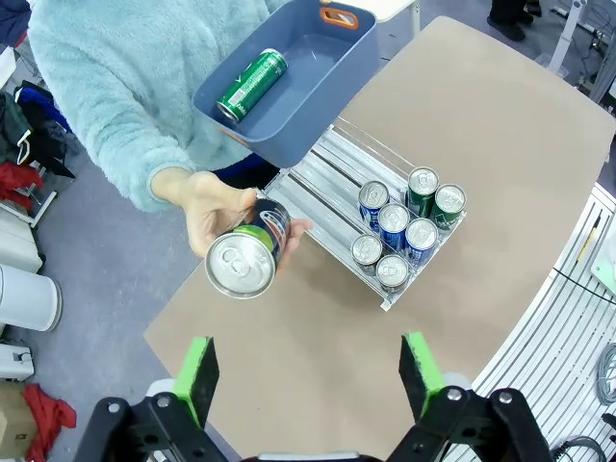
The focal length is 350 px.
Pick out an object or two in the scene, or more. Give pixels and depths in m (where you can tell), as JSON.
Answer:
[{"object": "black Pepsi can", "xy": [247, 258]}, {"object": "single blue bin", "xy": [294, 119], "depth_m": 0.446}]

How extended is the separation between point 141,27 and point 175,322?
0.618m

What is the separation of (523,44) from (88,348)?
134.15 inches

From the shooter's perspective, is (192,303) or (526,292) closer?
(526,292)

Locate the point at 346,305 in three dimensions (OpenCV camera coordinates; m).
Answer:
(0.072, 0.139, 0.663)

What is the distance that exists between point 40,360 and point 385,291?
255.3 centimetres

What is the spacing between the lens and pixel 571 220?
1.943 ft

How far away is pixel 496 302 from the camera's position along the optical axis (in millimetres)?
594

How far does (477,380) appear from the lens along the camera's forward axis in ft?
2.202

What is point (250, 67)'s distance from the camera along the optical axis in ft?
1.745

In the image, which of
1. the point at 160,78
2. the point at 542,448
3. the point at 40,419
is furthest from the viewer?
the point at 40,419

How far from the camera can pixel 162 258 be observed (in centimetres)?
183.9

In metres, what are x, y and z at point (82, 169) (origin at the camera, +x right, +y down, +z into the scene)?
(-1.764, -0.498, 2.259)

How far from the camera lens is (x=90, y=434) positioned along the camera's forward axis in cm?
7.2

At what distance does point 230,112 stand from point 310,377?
1.668ft

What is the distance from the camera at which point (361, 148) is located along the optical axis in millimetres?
747

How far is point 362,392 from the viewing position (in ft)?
1.991

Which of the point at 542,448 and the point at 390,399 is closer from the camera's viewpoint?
the point at 542,448
